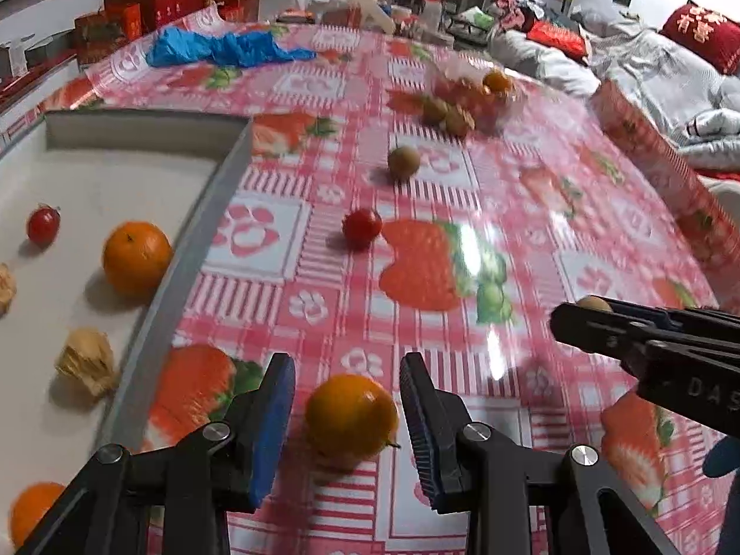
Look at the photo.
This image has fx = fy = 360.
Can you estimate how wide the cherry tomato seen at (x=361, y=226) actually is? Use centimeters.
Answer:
2.4
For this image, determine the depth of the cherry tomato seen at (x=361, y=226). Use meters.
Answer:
0.207
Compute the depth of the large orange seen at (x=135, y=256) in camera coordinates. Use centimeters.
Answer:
14.8
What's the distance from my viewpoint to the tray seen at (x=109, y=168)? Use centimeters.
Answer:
22.8
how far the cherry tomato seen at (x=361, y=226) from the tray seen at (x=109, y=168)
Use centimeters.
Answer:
19.9
